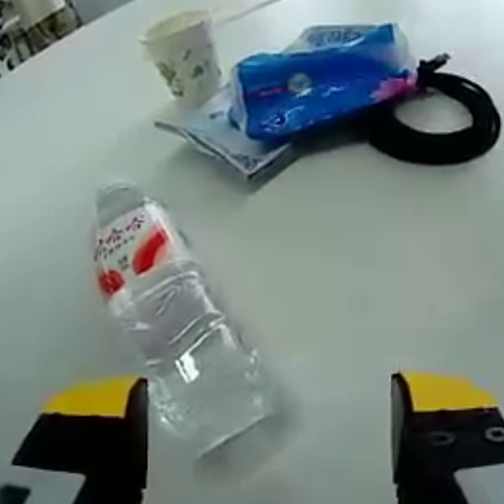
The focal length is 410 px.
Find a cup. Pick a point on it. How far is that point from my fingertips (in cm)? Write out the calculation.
Where the fingertips would meet: pixel (261, 355), depth ≈ 12.4 cm
Cup: pixel (177, 43), depth ≈ 34.0 cm
Ahead = object depth - fingertip depth = 34.0 - 12.4 = 21.6 cm
Right of the fingertips ≈ -8.1 cm
Down from the fingertips ≈ -19.2 cm
Distance = √(ahead² + right² + down²) = √(21.6² + (-8.1)² + (-19.2)²) = 30.0 cm
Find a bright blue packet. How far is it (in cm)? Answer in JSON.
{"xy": [336, 71], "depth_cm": 30.1}
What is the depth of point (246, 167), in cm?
27.7
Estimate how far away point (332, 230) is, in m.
0.234
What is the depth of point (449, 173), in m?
0.241
